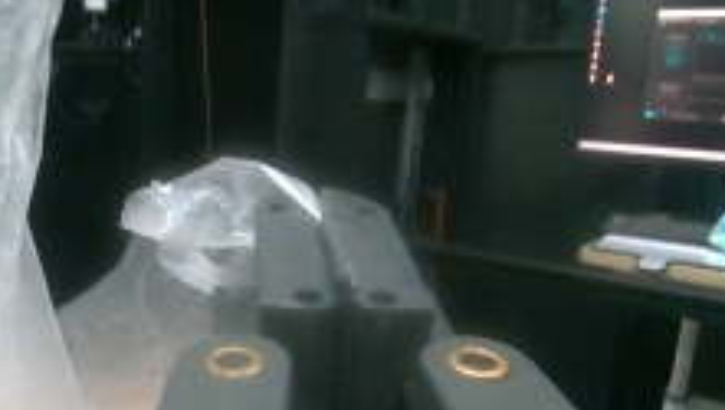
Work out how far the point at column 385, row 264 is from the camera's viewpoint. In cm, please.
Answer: Roughly 9.0 cm from the viewpoint.
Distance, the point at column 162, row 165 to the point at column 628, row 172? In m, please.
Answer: Just about 1.129 m.
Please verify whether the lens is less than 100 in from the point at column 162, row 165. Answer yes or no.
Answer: Yes
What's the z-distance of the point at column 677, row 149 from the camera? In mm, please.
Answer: 1506 mm.
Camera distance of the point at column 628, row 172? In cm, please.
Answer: It's roughly 185.9 cm from the lens.
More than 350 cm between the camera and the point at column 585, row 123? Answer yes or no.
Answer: No
